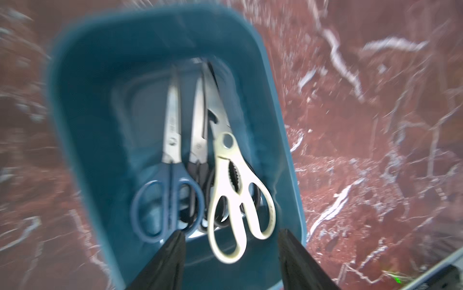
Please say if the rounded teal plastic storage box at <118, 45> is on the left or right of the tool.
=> Should be left.
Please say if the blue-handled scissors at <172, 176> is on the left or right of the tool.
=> Should be left.
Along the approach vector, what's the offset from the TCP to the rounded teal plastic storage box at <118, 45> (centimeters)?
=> Looks like 9.3 centimeters.
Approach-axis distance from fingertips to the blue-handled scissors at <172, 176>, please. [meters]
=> Around 0.067 meters to go.
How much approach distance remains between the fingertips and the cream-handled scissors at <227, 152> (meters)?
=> Something like 0.088 meters.
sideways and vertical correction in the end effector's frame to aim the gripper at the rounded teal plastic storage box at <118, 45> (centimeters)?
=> The gripper should go 9.5 centimeters left and 9.6 centimeters up.
